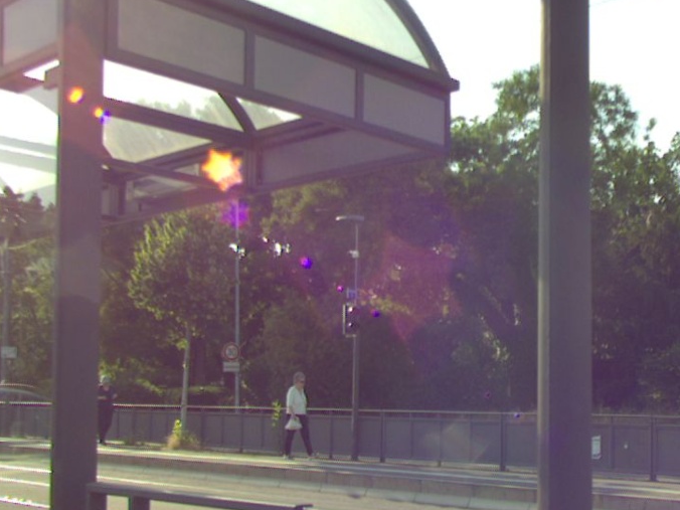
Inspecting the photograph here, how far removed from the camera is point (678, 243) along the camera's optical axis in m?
32.1

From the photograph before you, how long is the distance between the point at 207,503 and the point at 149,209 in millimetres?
8958

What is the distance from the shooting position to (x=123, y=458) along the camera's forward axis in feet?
64.7

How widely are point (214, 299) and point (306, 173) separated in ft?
55.8

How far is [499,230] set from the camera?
29.9 m

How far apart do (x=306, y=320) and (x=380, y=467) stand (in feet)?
49.8

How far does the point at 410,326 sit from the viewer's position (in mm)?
34625

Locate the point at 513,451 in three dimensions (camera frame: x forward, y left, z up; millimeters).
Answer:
(16286, -2879, -3157)

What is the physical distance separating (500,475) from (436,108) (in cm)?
1241

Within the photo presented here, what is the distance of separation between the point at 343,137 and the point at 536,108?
3057 millimetres

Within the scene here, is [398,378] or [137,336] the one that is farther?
[137,336]

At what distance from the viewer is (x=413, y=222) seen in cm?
2948

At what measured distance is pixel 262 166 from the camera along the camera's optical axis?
17.7ft

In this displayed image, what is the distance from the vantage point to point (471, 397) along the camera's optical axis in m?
31.7

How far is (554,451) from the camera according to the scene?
51.3 feet

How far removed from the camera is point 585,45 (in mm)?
1960

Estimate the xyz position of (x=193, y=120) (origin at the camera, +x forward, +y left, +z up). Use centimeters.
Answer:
(525, 73, 65)

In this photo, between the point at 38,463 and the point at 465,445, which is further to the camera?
the point at 38,463

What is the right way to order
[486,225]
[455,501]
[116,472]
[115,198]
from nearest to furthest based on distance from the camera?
[115,198] → [455,501] → [116,472] → [486,225]

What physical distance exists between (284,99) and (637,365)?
2774cm

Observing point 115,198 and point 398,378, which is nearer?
point 115,198

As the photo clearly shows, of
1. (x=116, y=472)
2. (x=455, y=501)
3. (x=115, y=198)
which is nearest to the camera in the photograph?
(x=115, y=198)

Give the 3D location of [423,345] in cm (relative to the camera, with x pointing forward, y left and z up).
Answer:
(3530, -301, -311)
